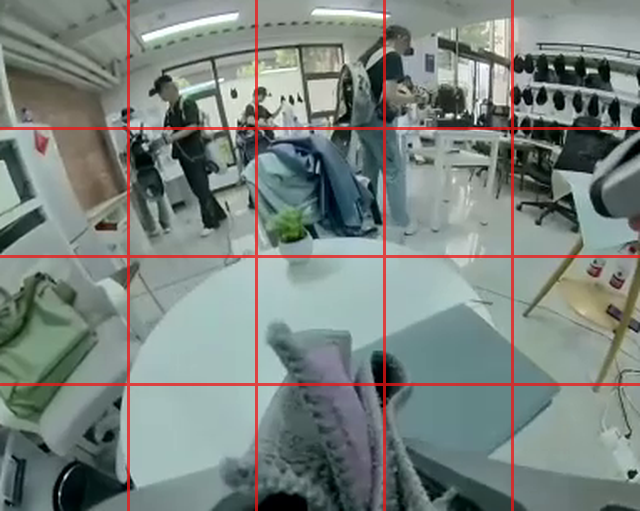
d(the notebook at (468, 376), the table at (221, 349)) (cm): 29.0
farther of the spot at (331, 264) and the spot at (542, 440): spot at (542, 440)
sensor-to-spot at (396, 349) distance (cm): 23.4
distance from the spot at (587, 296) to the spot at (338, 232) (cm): 106.8
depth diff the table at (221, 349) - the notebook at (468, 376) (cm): 11.8
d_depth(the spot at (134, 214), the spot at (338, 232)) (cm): 185.3
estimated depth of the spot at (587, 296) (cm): 68.1
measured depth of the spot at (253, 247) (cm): 233.8
